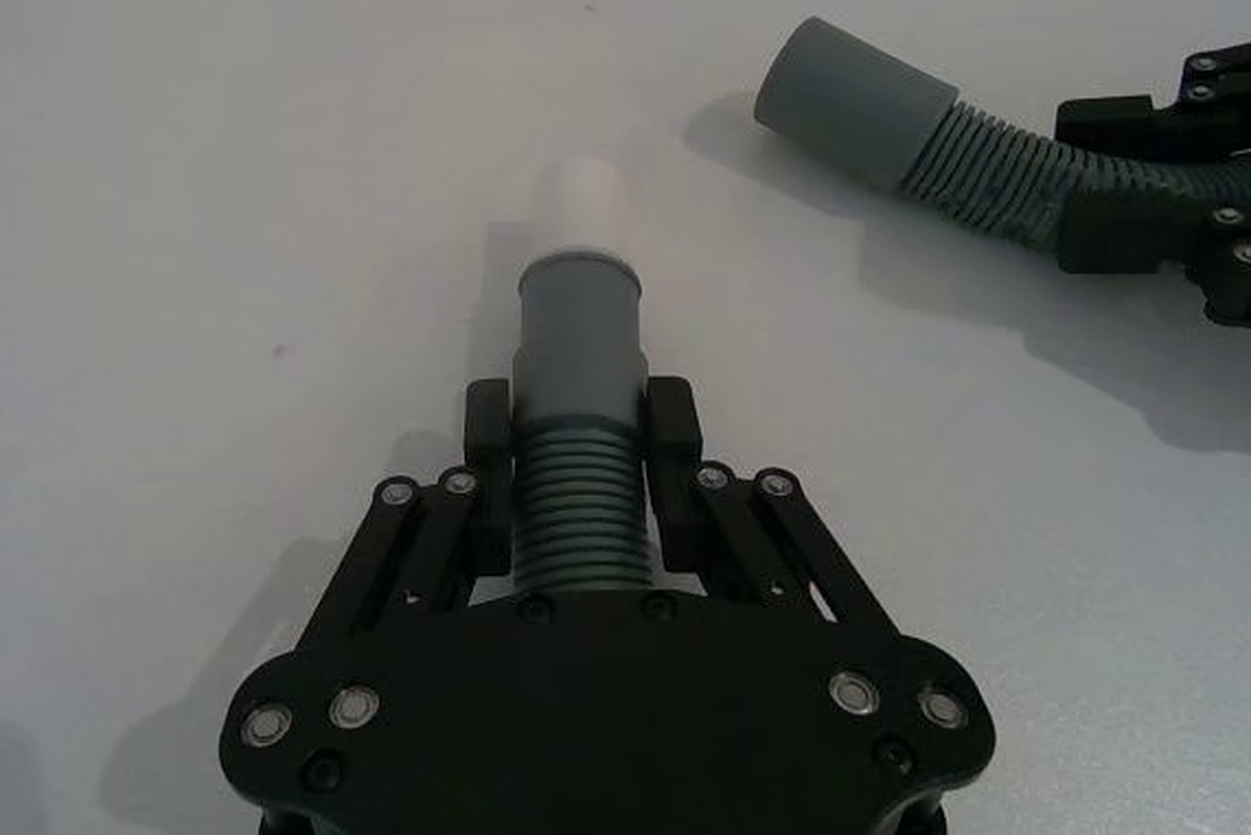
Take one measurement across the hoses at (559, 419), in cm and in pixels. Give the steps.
True size ~ 2.2 cm
Opposite edges: (514, 421), (641, 418)
Size in pixels = sqrt((641 - 514)**2 + (421 - 418)**2) = 127 px
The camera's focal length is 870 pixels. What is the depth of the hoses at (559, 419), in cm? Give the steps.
Depth = focal length * true size / size in pixels = 870 * 2.2 / 127 = 15.1 cm
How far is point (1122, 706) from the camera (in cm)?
16.4
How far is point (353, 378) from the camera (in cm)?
18.5
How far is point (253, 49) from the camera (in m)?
0.24
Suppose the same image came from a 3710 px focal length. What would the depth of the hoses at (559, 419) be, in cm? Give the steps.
Depth = focal length * true size / size in pixels = 3710 * 2.2 / 127 = 64.3 cm
